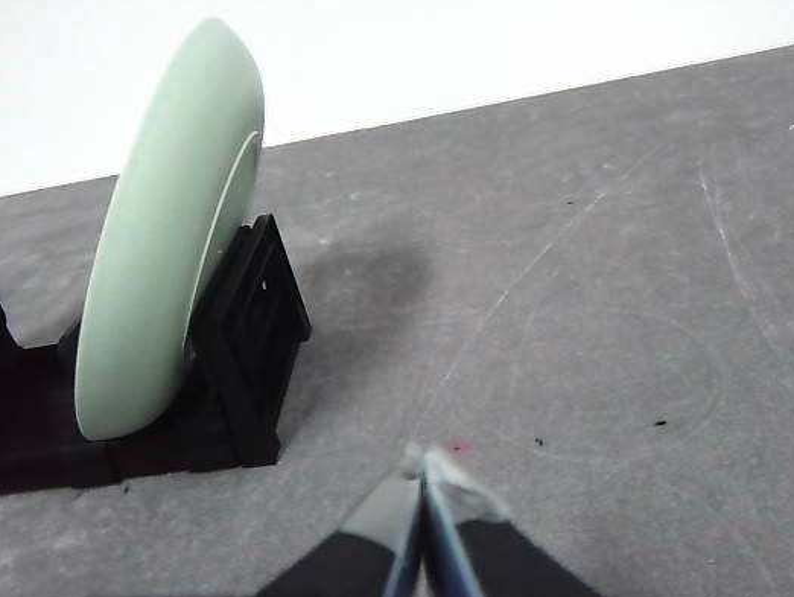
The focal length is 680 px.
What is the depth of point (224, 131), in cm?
26.4
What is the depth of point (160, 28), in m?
0.701
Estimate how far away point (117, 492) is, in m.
0.330
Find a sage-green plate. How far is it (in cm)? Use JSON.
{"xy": [184, 192], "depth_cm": 24.6}
